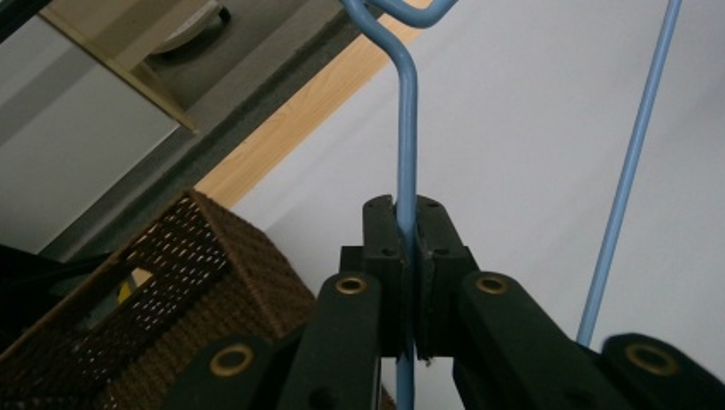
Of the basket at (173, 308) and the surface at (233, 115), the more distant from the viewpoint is the surface at (233, 115).
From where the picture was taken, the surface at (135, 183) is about 136.1 cm away.
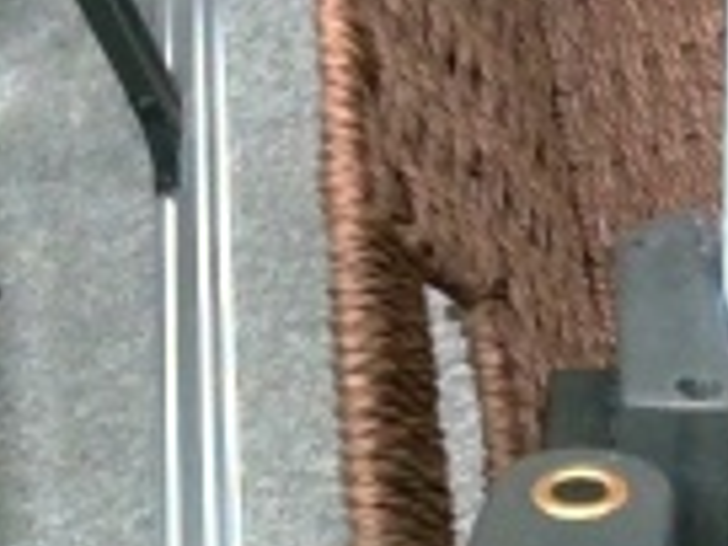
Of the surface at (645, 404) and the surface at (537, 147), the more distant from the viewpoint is the surface at (537, 147).
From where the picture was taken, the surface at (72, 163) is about 123.7 cm away.
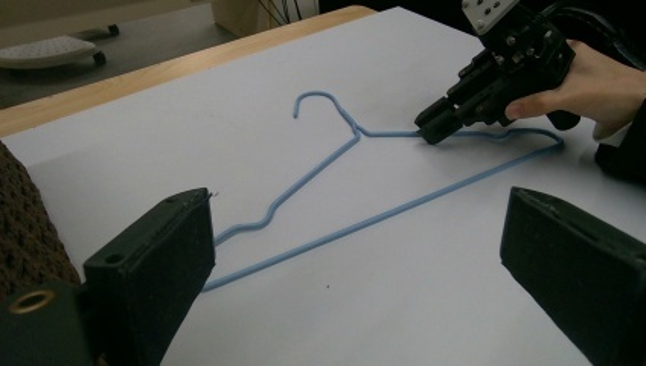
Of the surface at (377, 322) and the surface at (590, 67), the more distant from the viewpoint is the surface at (590, 67).
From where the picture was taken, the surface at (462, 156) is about 33.5 cm away.
